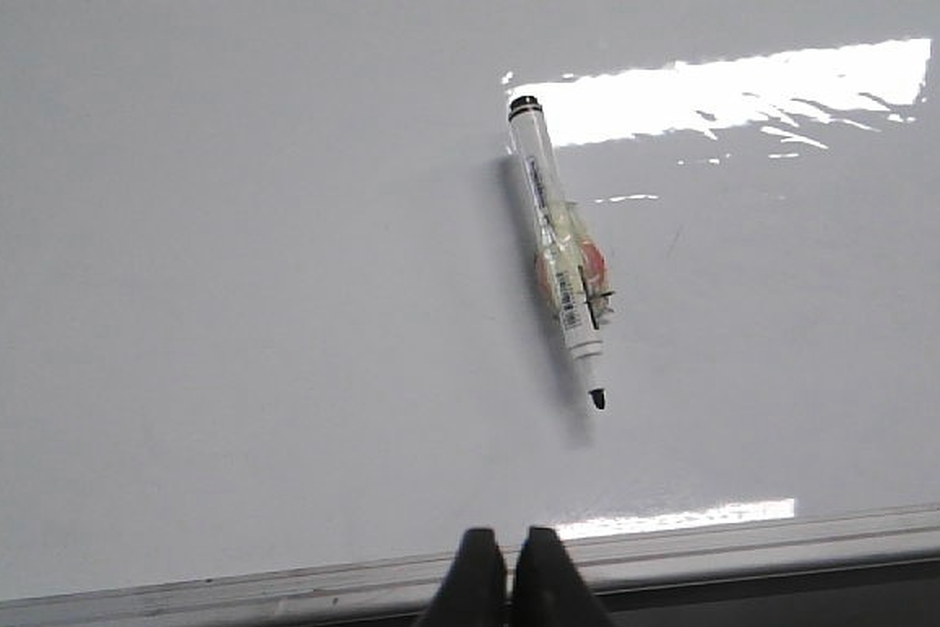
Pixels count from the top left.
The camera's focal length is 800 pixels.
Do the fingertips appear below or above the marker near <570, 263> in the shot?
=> Below.
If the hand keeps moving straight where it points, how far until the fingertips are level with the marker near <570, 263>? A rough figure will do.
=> Around 22 cm.
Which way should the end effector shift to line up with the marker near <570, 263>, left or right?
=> Right.
